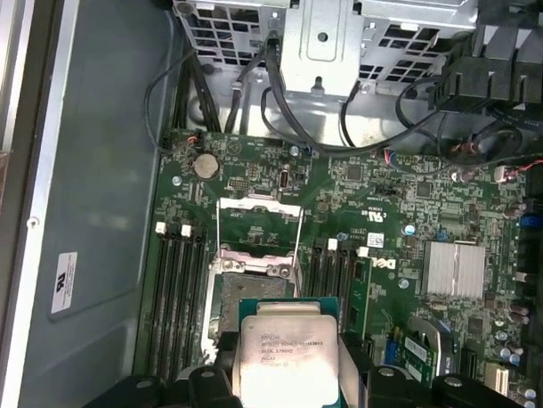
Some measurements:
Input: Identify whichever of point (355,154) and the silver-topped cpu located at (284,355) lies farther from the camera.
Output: point (355,154)
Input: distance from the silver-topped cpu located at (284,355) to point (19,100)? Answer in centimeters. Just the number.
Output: 15.7
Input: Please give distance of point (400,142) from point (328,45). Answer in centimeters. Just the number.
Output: 12.4
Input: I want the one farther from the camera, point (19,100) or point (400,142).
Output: point (400,142)
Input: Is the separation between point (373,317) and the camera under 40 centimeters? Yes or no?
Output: Yes.
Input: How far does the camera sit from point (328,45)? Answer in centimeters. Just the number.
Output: 21.8
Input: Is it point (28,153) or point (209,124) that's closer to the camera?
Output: point (28,153)
